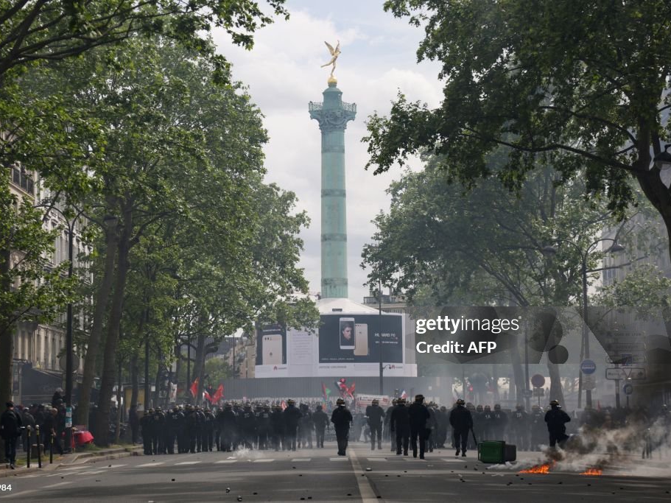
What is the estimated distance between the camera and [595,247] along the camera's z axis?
66.3m

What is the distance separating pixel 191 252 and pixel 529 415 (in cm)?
1960

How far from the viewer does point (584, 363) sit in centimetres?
5159

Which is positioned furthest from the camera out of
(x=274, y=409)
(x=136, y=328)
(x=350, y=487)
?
(x=136, y=328)

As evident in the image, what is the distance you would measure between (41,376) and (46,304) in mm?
30466

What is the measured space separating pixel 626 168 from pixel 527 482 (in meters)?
11.2

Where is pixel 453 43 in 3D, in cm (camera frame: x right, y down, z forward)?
(292, -517, 3404)

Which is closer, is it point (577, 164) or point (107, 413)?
point (577, 164)

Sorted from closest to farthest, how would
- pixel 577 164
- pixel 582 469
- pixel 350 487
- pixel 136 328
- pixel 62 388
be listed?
pixel 350 487
pixel 582 469
pixel 577 164
pixel 136 328
pixel 62 388

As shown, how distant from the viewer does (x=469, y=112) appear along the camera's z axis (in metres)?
32.6

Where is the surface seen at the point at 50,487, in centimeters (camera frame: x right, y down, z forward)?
(-470, 389, 2263)

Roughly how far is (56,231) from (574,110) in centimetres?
1382

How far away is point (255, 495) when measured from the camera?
18.7 meters

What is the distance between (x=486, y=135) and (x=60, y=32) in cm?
1018

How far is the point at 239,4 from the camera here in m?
27.3

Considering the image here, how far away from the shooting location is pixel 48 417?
3663 centimetres

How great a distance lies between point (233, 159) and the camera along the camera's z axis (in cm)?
5130

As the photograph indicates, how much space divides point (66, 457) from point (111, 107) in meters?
10.1

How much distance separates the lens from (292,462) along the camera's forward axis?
3318 cm

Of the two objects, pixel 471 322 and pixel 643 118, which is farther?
pixel 471 322

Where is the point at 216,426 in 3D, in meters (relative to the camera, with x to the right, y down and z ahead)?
(-4.12, 6.09, 47.64)

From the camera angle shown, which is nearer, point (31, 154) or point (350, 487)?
point (350, 487)

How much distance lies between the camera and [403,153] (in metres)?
33.8
